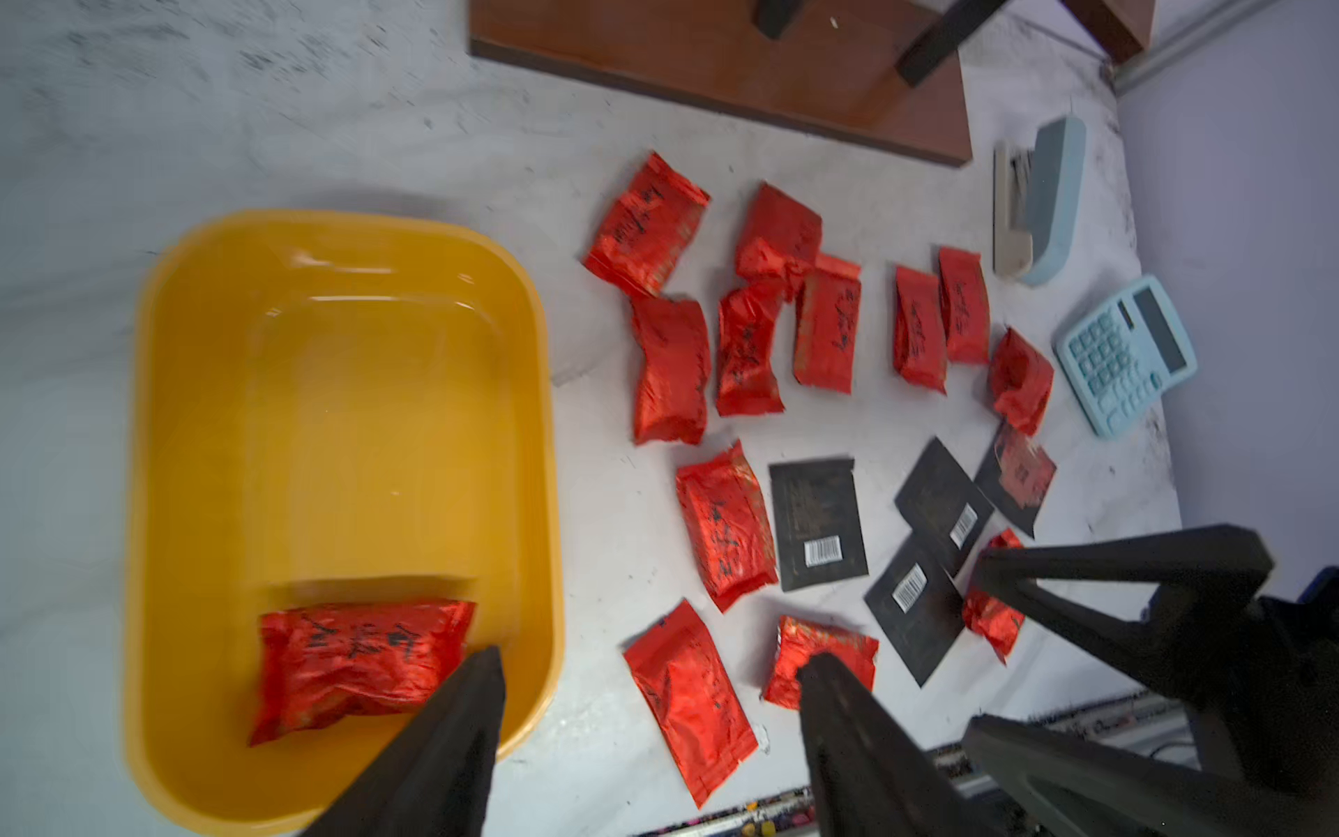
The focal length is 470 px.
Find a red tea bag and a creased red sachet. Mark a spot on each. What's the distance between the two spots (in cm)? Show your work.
Red tea bag: pixel (648, 228), depth ≈ 32.5 cm
Creased red sachet: pixel (667, 321), depth ≈ 31.8 cm
Difference in the image plane ≈ 6.3 cm
Depth difference = 32.5 - 31.8 = 0.7 cm
Total distance = √(difference in the image plane² + depth difference²) = √(6.3² + 0.7²) = 6.3 cm
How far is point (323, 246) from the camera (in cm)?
23.9
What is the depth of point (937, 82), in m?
0.467
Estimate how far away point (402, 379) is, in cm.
27.9
